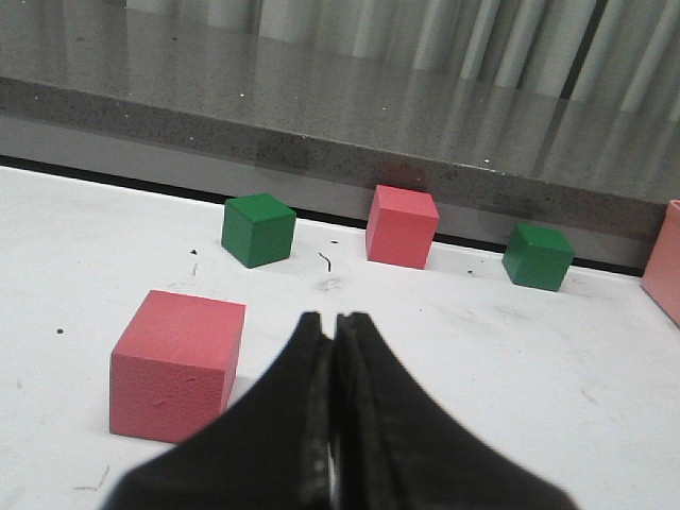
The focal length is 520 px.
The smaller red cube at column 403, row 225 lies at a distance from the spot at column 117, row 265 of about 26 cm.
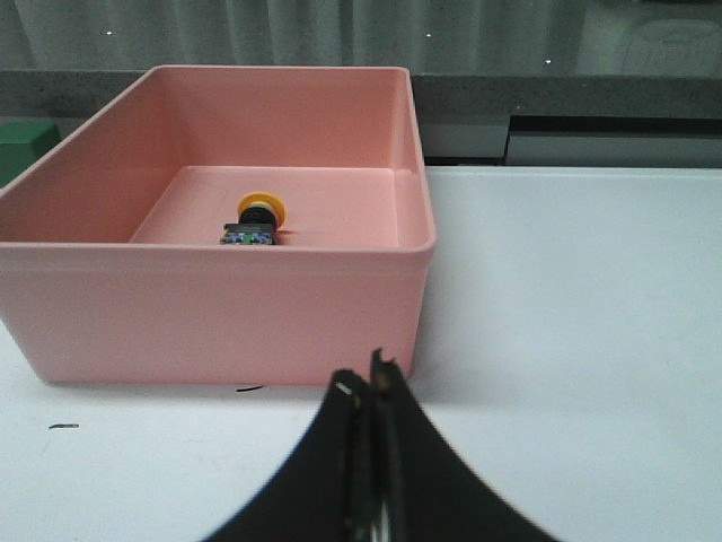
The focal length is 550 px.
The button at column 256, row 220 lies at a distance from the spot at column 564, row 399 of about 25 cm.
